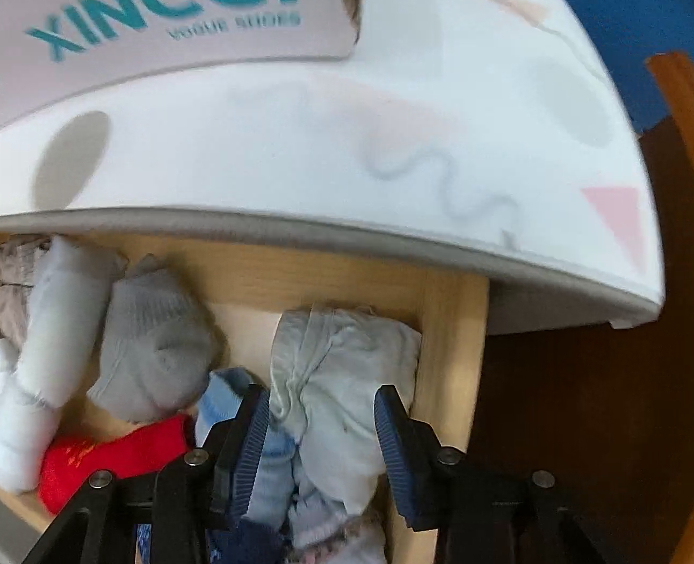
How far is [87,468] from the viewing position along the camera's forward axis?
0.480ft

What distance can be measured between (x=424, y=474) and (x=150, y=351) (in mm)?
170

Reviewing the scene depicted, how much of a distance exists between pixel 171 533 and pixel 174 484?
0.047 feet

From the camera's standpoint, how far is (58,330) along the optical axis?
162 mm

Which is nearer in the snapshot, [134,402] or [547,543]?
[547,543]

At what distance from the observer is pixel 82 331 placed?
0.539 ft

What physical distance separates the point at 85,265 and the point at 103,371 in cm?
7.7

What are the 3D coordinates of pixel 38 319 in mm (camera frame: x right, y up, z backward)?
(-223, -21, -160)

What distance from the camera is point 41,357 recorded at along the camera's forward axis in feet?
0.521

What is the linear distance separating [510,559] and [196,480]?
6.7 cm

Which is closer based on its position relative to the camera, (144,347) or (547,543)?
(547,543)

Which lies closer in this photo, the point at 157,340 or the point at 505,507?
the point at 505,507

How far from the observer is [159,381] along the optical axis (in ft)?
0.556

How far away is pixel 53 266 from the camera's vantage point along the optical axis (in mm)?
170

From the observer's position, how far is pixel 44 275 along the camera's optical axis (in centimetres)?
16.8

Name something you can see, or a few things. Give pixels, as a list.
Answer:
- drawer (451, 331)

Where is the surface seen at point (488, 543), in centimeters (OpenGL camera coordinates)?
(2.8, -4.7, -4.2)

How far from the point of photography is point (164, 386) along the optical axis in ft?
0.560
